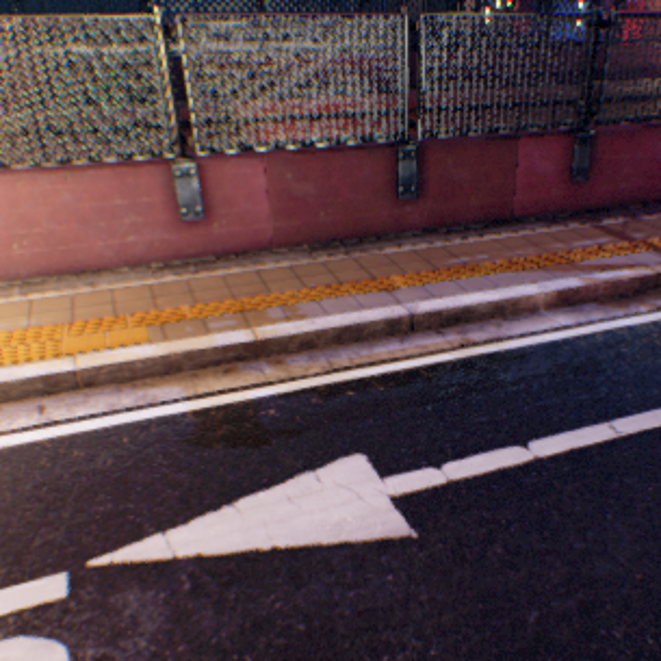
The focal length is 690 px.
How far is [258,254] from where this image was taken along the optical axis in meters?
7.70

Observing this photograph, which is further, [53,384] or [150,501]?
[53,384]

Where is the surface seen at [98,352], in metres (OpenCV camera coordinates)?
(-1.80, 0.22, 5.78)

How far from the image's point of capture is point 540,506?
399 centimetres

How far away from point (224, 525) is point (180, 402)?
1.56m

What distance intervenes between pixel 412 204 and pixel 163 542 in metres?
5.30

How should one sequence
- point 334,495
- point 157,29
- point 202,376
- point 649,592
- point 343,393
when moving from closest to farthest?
point 649,592, point 334,495, point 343,393, point 202,376, point 157,29

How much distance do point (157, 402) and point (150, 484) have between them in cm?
104

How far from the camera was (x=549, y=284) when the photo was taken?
669 cm

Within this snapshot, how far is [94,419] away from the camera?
525 centimetres

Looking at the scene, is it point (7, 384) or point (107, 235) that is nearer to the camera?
point (7, 384)

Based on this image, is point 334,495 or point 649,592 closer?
point 649,592

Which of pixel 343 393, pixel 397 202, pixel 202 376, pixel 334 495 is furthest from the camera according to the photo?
pixel 397 202

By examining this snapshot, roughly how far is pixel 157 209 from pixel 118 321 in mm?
1543

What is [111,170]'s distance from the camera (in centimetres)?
712

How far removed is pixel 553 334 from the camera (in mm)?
6151

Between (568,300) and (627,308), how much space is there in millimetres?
581

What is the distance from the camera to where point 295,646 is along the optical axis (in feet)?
10.5

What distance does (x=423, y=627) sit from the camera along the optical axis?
10.6 feet

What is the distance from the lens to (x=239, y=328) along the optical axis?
6.08m

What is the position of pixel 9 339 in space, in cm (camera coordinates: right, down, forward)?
(-258, 12, 609)

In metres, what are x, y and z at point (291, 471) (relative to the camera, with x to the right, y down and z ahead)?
(-0.23, 0.94, 4.49)

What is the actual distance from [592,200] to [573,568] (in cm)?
643
